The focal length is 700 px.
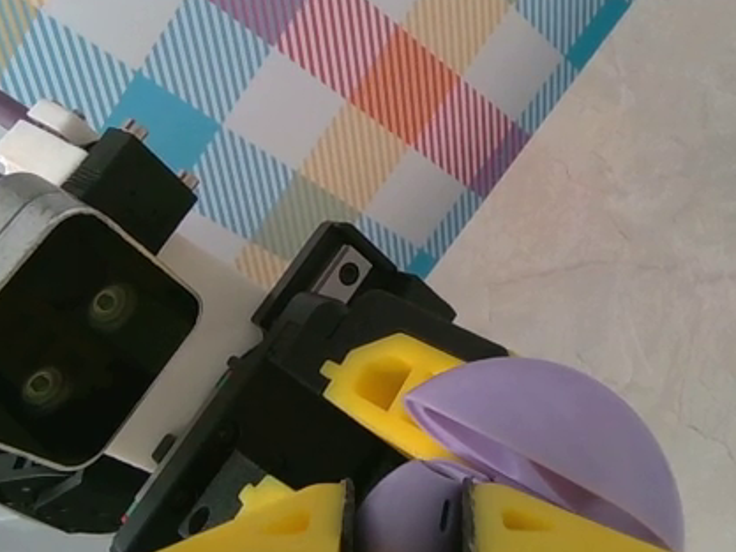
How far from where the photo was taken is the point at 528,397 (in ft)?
0.35

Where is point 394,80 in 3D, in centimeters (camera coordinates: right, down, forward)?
(2.7, -19.7, 69.2)

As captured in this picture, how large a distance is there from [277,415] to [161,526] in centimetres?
3.3

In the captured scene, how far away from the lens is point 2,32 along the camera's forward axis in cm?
57.1

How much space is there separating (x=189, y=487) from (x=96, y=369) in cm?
3.7

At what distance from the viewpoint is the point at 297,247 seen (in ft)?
2.42

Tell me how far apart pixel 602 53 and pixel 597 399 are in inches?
25.17

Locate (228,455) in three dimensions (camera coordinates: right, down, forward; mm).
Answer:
(-30, 39, 154)

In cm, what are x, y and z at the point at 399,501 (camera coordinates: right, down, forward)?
(0.4, 2.7, 8.4)

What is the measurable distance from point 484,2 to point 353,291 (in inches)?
23.31

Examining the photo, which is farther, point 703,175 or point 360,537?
point 703,175

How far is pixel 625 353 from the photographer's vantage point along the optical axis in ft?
1.60

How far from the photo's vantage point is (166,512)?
148 mm

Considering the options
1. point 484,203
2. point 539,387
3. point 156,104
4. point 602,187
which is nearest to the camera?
point 539,387

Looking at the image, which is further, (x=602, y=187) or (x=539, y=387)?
(x=602, y=187)

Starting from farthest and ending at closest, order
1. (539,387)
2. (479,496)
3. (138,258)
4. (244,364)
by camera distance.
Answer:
(244,364)
(138,258)
(539,387)
(479,496)

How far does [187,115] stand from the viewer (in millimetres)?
644

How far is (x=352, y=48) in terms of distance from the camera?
66.4cm

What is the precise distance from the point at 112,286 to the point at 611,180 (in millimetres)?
525

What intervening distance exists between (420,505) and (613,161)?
557 mm

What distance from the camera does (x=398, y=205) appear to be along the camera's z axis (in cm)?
75.4

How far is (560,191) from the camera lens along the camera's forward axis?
2.048 feet

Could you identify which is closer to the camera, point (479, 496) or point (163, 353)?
point (479, 496)
